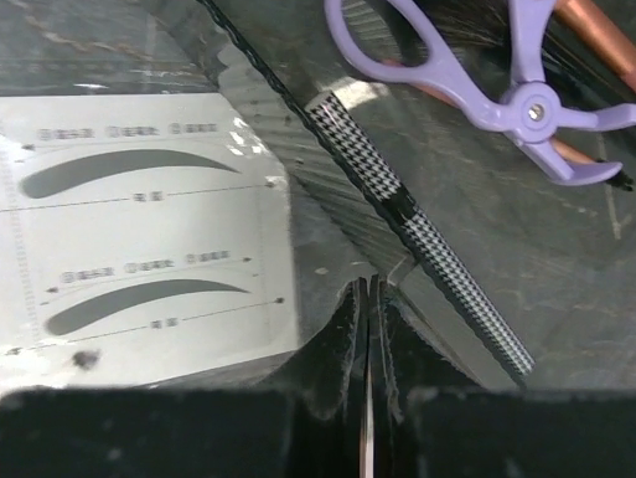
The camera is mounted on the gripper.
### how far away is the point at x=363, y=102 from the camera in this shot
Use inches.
6.6

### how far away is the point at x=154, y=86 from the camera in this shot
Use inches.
5.7

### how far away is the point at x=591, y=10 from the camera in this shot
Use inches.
6.6

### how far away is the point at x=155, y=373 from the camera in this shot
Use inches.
6.3

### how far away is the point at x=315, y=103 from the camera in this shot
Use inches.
5.8

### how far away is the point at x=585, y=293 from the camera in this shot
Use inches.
8.7

